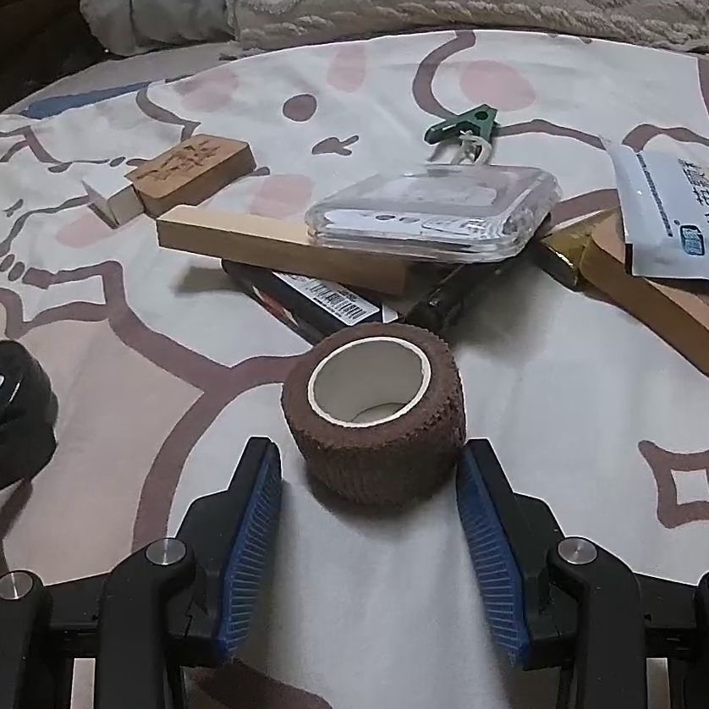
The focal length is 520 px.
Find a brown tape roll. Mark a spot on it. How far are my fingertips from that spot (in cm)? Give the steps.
Where the fingertips would meet: at (374, 464), depth ≈ 12.9 cm
Brown tape roll: at (372, 403), depth ≈ 12.4 cm
Ahead = object depth − fingertip depth = 12.4 − 12.9 = -0.5 cm
Right of the fingertips ≈ -0.1 cm
Down from the fingertips ≈ -1.6 cm
Straight-line distance = √(ahead² + right² + down²) = √((-0.5)² + (-0.1)² + (-1.6)²) = 1.7 cm
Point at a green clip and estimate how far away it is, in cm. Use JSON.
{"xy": [480, 121], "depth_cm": 25.4}
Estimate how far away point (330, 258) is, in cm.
17.3
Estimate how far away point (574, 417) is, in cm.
12.6
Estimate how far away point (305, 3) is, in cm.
56.5
